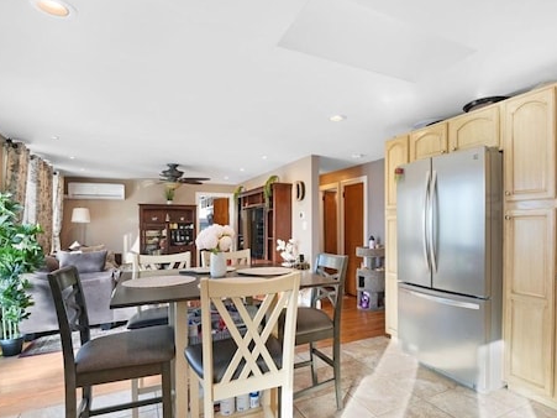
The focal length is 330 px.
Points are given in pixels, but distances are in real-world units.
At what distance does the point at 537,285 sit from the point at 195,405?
2297 millimetres

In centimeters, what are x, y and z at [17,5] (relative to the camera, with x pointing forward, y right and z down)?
(182, -123, -96)

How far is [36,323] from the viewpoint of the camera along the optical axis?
3933 mm

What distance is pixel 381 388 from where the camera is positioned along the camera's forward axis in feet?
7.87

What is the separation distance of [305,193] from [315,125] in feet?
5.82

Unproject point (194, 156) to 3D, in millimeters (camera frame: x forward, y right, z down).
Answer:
(5435, -1264, -799)

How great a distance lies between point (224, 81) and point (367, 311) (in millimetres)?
3701

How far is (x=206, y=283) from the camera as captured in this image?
1.41m

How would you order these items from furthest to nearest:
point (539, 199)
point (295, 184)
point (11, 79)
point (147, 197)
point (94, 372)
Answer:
point (147, 197) → point (295, 184) → point (11, 79) → point (539, 199) → point (94, 372)

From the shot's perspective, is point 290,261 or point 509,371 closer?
point 509,371

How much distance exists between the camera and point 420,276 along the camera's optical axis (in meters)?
2.74

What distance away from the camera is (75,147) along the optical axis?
494 cm

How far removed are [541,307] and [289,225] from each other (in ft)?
13.5

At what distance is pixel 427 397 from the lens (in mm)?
2243

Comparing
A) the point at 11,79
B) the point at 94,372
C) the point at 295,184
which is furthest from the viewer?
the point at 295,184

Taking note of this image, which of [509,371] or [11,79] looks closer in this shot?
[509,371]

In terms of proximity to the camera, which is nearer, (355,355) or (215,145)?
(355,355)

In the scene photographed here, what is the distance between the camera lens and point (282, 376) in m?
1.58

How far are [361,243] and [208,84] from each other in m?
3.98

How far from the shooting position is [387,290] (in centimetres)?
350

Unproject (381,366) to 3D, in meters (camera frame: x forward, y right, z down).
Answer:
(2.79, 0.91, 1.39)

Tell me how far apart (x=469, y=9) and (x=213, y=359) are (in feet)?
6.93

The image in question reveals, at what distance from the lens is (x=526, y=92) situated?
94.9 inches
